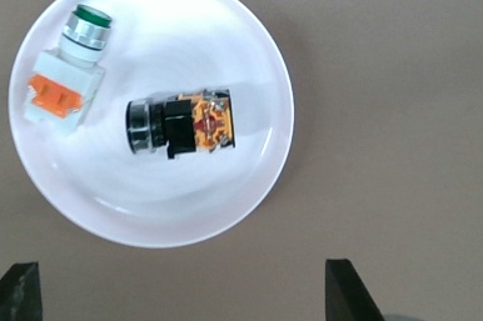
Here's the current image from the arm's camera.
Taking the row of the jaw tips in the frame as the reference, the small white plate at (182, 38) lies above it.
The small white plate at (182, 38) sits 0.318 m from the camera.
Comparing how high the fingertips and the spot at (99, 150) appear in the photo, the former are lower.
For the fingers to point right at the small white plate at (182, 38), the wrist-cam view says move up.
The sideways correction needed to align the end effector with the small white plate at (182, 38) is 0.009 m to the left.
